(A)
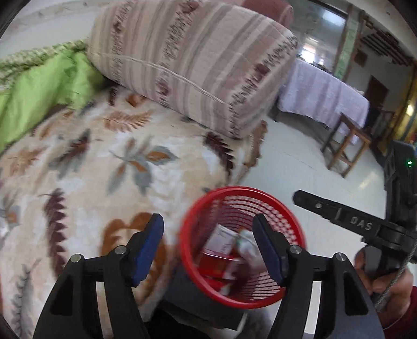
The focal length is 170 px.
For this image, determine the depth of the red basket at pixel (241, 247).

In camera coordinates, the red basket at pixel (241, 247) has a depth of 0.276 m.

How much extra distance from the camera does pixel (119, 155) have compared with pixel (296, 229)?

The additional distance from the camera to pixel (119, 155), beyond pixel (296, 229), is 0.058 m.

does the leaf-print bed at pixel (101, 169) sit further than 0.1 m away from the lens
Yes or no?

Yes

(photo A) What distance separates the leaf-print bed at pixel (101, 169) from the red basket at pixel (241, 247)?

As the crow flies, the leaf-print bed at pixel (101, 169) to the red basket at pixel (241, 247) is 0.306 m.

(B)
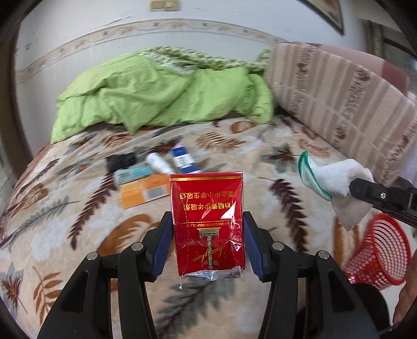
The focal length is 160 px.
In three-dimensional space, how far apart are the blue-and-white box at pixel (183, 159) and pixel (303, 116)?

A string stretched from the blue-and-white box at pixel (183, 159) to pixel (303, 116) would measure 0.601 m.

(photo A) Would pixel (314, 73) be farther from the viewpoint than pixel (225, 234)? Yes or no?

Yes

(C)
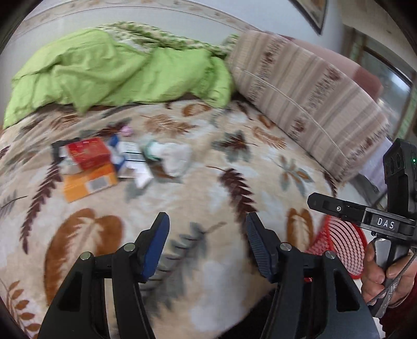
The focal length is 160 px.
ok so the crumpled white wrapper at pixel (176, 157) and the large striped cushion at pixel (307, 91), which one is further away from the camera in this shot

Checking the crumpled white wrapper at pixel (176, 157) against the large striped cushion at pixel (307, 91), the farther from the camera turns out to be the large striped cushion.

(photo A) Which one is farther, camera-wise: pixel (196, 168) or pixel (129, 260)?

Checking pixel (196, 168) against pixel (129, 260), the farther from the camera turns out to be pixel (196, 168).

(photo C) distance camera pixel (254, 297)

As far as I can tell, pixel (254, 297) is 0.171 m from the camera.

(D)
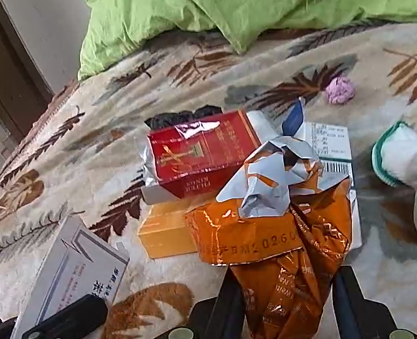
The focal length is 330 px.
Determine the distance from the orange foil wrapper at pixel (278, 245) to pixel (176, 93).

The distance from the orange foil wrapper at pixel (278, 245) to pixel (176, 93) is 0.387 m.

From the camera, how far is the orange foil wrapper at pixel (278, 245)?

The z-distance from the camera to the orange foil wrapper at pixel (278, 245) is 0.103 m.

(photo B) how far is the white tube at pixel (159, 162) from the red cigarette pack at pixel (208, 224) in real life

The 3D distance between the red cigarette pack at pixel (208, 224) and the white tube at pixel (159, 162) comes to 0.269 m.

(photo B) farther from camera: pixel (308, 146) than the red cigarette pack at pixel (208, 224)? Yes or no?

Yes

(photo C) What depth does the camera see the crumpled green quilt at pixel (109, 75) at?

Looking through the camera, the crumpled green quilt at pixel (109, 75) is about 0.395 m away.

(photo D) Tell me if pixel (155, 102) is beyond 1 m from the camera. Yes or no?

No

